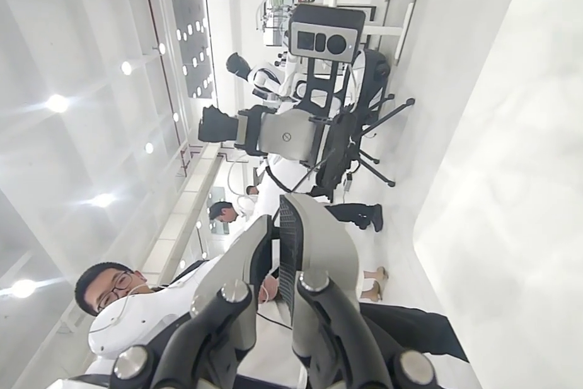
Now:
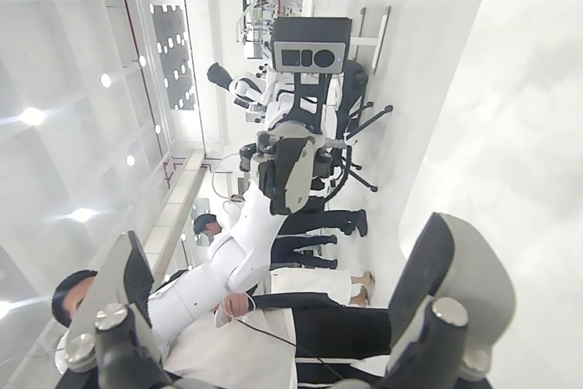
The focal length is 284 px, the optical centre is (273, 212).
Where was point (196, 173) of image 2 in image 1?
[213, 162]
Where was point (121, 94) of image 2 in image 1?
[142, 82]
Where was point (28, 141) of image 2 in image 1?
[53, 128]
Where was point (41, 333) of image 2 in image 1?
[64, 311]
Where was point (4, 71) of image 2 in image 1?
[31, 59]
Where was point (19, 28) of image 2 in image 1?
[45, 16]
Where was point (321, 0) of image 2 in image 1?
out of view
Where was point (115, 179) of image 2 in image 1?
[134, 166]
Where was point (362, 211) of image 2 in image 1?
[378, 206]
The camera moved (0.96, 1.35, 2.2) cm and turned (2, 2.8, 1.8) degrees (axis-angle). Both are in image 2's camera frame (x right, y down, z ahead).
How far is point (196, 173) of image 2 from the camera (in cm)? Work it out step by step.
In image 1: (213, 162)
Lens distortion: small
Without the rotation = (213, 162) rotated by (-2, -2.8, -1.8) degrees = (197, 174)
Shift in x = 197 − 196 = 1 px, too small to triangulate
Depth ≈ 652.1 cm
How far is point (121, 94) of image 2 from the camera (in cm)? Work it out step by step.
In image 1: (142, 82)
Lens distortion: small
Without the rotation = (142, 82) rotated by (-2, -2.8, -1.8) degrees = (123, 95)
Shift in x = 123 − 121 = 2 px, too small to triangulate
Depth ≈ 537.8 cm
